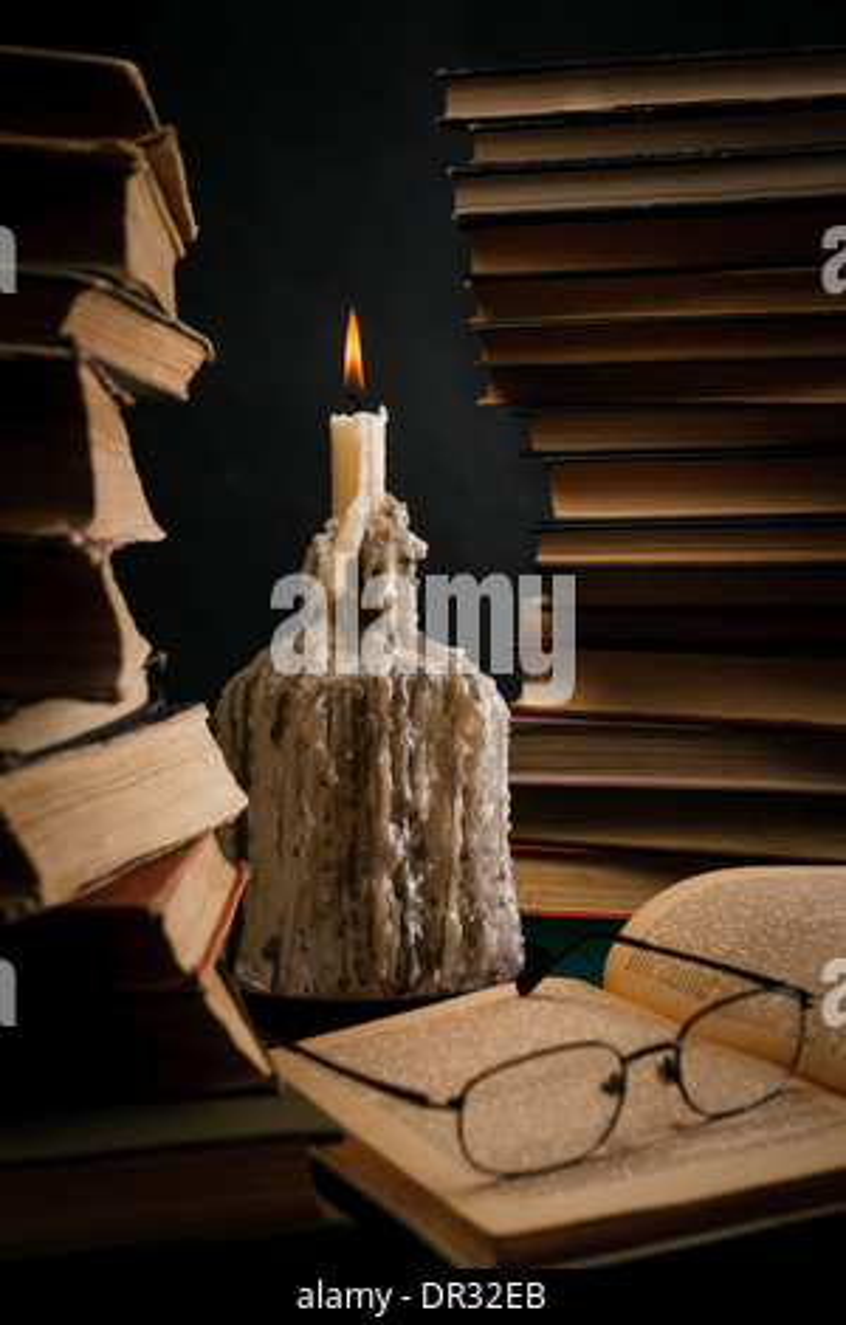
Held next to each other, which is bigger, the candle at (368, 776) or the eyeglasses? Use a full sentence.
Comparing the real dimensions of the candle at (368, 776) and the eyeglasses, the bigger is the candle.
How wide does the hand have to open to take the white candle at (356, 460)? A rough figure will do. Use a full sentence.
To grasp the white candle at (356, 460), the gripper must open about 2 cm.
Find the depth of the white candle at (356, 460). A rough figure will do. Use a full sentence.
The estimated depth of the white candle at (356, 460) from the camera is 90 cm.
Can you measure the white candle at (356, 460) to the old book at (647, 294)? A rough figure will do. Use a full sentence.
distance from the white candle at (356, 460) to the old book at (647, 294) is roughly 21 cm
